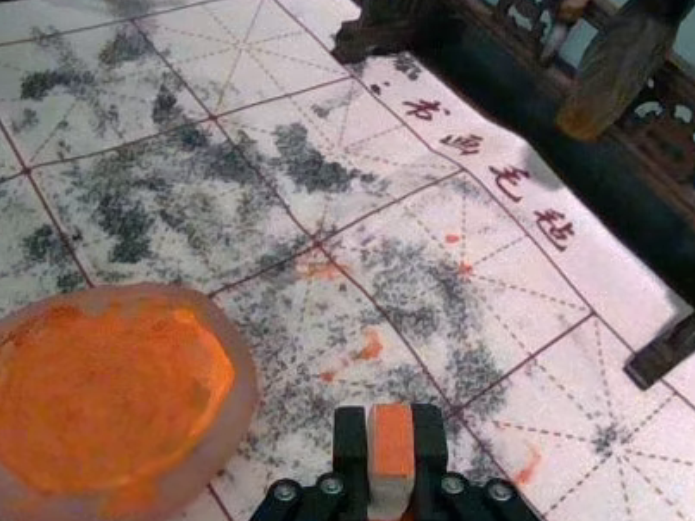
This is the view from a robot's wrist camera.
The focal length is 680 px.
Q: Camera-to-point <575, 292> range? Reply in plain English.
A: Depth: 0.34 m.
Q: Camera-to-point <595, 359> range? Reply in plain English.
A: Depth: 0.32 m.
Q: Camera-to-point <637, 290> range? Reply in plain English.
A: Depth: 0.35 m.
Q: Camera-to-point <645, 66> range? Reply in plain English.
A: Depth: 0.29 m.
